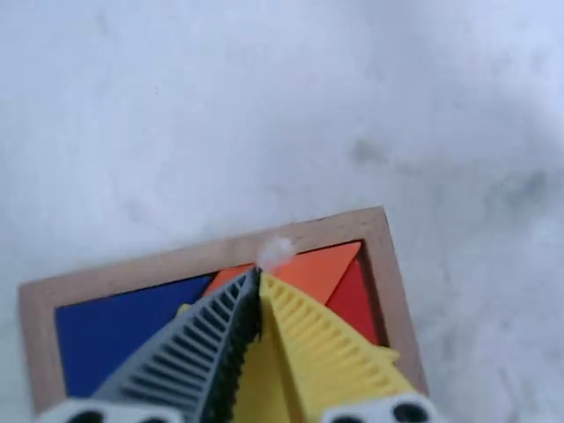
Query: How much more remote from the camera is pixel (x=417, y=35) than the wooden tray at (x=159, y=272)?
Result: Roughly 3.2 cm.
Query: Pixel (x=248, y=166) is how far from the camera?
Result: Looks like 14.4 cm.
Query: Report the depth value at pixel (x=239, y=83).
Result: That's 14.8 cm.
